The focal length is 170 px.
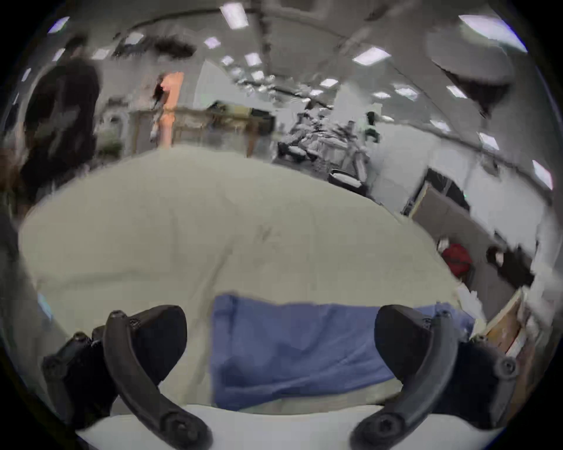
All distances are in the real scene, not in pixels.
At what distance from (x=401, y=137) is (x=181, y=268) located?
380.7 cm

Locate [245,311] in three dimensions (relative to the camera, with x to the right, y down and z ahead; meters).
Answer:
(-0.048, 0.114, 0.199)

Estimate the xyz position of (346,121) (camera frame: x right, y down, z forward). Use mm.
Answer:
(2247, -3637, 4774)

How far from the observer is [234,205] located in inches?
16.36

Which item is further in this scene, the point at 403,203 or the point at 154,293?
the point at 403,203

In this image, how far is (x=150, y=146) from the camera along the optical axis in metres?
1.888

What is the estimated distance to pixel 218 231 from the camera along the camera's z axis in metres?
0.316

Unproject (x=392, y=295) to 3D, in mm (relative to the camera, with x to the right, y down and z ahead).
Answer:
(262, 166, 316)

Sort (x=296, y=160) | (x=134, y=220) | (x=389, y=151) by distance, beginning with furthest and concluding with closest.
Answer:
(x=296, y=160) → (x=389, y=151) → (x=134, y=220)

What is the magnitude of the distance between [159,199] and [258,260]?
0.957 ft

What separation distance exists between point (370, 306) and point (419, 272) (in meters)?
0.375

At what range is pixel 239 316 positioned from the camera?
7.52 inches

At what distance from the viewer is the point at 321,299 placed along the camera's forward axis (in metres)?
0.256

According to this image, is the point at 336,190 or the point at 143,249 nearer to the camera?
the point at 143,249

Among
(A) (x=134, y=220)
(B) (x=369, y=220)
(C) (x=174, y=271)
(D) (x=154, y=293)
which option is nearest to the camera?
(D) (x=154, y=293)

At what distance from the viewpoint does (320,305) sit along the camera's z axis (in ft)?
0.799

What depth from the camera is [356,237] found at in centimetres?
49.0

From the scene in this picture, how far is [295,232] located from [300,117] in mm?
3692

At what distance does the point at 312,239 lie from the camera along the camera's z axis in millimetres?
400

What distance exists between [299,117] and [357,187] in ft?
6.901

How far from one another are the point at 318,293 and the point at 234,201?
12.37 inches

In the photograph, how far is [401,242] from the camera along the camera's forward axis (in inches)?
24.35

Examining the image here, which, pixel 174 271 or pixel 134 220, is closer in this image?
pixel 174 271
